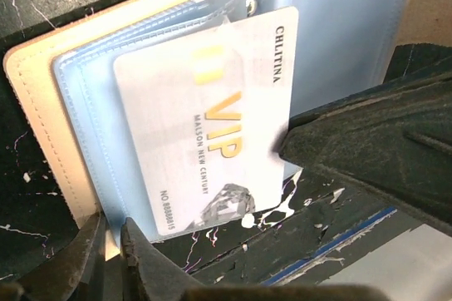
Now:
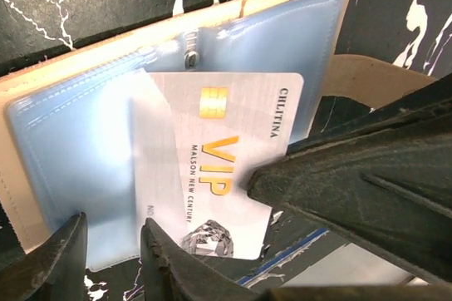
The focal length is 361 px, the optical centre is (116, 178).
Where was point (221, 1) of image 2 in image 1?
out of view
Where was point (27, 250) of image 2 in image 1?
[81, 219]
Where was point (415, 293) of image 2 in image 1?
on the gripper
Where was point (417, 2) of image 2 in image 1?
out of view
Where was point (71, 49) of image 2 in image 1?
out of view
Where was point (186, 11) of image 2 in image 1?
out of view
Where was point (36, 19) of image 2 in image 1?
out of view
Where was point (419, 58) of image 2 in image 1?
out of view
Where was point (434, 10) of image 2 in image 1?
out of view
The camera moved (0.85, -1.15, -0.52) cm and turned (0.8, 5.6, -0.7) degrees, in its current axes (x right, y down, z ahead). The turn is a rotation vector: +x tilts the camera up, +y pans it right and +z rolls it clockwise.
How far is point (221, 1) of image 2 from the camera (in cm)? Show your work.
Match in image 1: out of view, so can't triangulate
Depth ≈ 12.6 cm
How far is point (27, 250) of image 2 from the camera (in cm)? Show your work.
Match in image 1: (81, 219)
Lens distortion: small
Corrected for the turn = (81, 219) rotated by (-0.8, -5.6, 0.7) degrees = (44, 224)
Parallax in y = 224 - 250 = -26 px
Pixels from centre = 224 - 178 = 46 px
Depth = (focal length * move down - pixels from centre * move ahead) / parallax = (361 * (-1.15) - 46 * (-0.52)) / (-26) = (-415.15 - (-23.92)) / (-26) = -391.23 / (-26) = 15.0 cm
